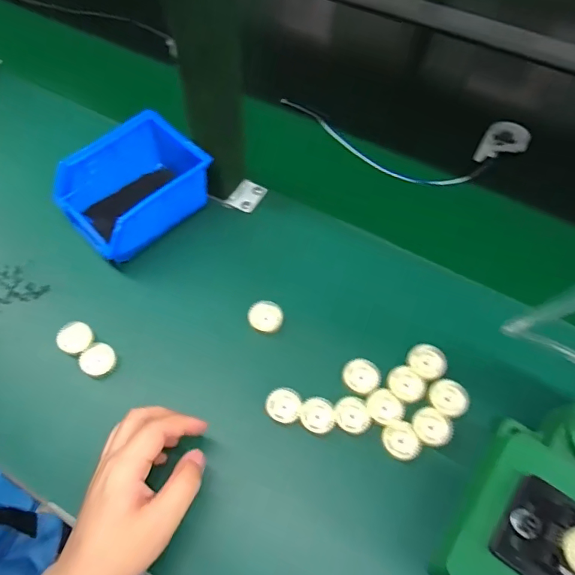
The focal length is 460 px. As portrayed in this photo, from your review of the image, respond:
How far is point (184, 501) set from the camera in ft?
1.07

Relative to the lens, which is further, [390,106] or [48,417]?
[390,106]

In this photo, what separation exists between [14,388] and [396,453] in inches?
14.87

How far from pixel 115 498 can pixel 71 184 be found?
1.087 feet

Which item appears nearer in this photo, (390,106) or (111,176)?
(111,176)

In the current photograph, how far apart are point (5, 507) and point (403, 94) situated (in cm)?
119.8

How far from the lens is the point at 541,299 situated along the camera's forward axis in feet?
2.30

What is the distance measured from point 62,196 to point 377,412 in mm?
388

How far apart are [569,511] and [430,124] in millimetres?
1080

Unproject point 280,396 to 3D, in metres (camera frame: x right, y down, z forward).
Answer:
(-0.007, 0.099, 0.419)

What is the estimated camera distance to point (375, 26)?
3.633ft

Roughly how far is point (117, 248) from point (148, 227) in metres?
0.04

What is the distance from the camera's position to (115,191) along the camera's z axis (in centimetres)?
53.3

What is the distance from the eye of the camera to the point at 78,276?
0.48 metres

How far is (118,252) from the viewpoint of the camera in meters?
0.46

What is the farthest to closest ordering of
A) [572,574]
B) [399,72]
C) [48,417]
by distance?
1. [399,72]
2. [48,417]
3. [572,574]

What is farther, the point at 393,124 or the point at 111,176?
the point at 393,124

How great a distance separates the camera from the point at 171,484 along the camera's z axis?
0.33 meters

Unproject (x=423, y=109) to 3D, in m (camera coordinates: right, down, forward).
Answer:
(0.342, -0.449, 1.226)

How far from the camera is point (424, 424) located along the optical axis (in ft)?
1.36

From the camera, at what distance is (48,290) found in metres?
0.47

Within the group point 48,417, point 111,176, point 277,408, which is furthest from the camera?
point 111,176

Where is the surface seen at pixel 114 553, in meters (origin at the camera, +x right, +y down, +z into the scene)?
(-0.115, 0.177, 0.296)
